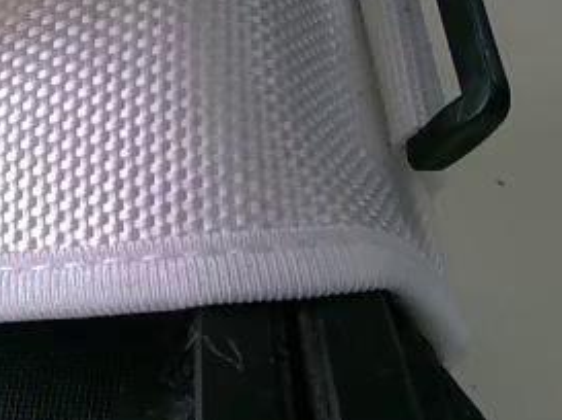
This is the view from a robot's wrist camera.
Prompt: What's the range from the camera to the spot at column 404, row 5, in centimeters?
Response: 9.3 centimeters

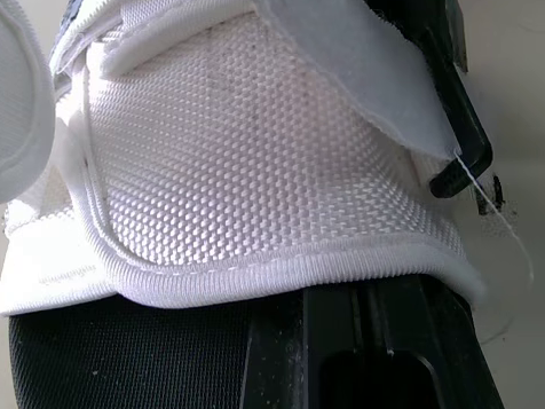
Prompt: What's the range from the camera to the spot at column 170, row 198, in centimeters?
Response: 7.1 centimeters

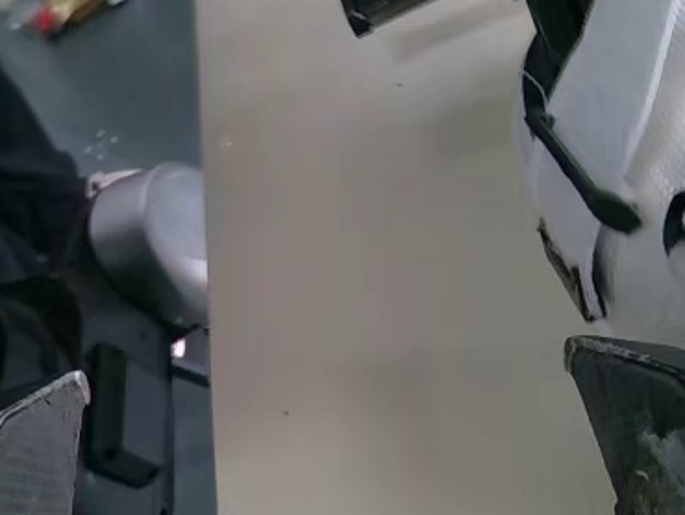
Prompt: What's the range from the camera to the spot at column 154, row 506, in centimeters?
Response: 35.8 centimeters

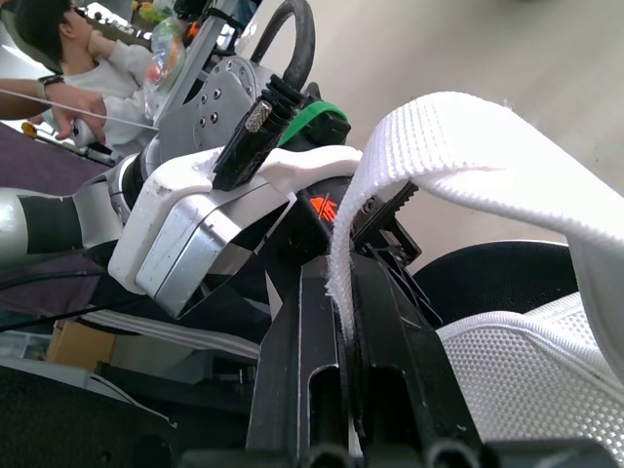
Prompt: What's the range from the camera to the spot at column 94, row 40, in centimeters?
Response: 110.6 centimeters

